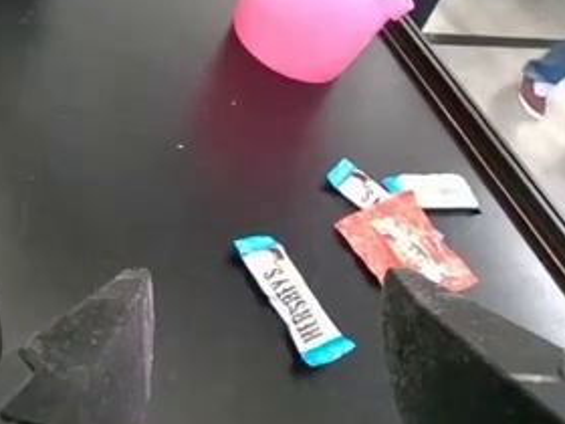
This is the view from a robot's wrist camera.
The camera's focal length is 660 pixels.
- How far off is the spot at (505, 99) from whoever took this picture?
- 2630 millimetres
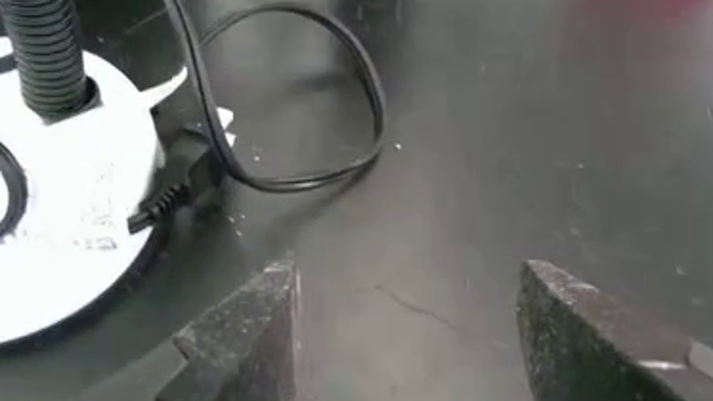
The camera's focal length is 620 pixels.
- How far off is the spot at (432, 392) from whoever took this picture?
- 218 millimetres
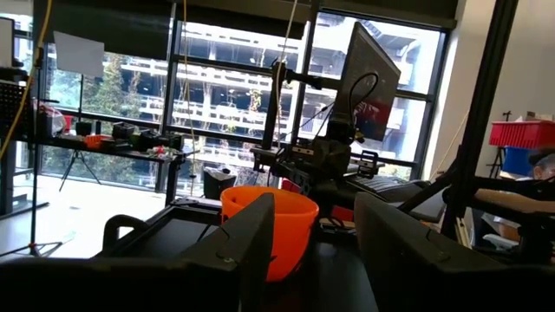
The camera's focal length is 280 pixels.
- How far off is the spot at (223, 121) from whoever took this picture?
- 3538 millimetres
